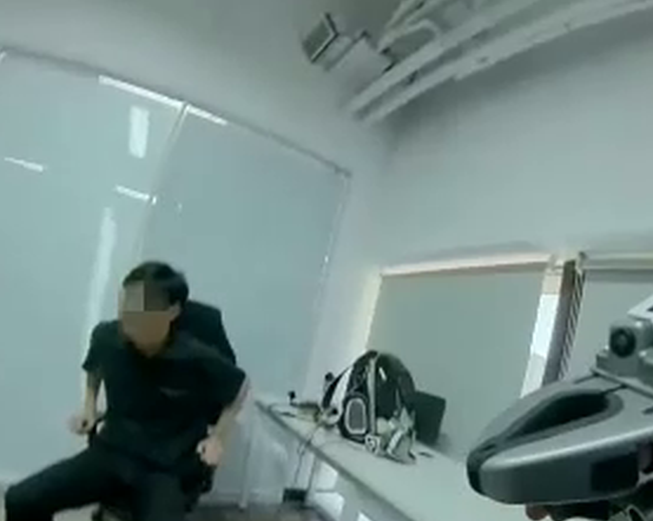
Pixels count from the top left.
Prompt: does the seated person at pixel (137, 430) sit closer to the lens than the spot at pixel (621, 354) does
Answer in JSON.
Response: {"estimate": false}

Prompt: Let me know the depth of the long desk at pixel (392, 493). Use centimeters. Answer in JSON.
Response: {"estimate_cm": 81.1}

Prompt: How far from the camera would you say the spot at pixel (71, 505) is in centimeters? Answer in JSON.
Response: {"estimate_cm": 81.9}

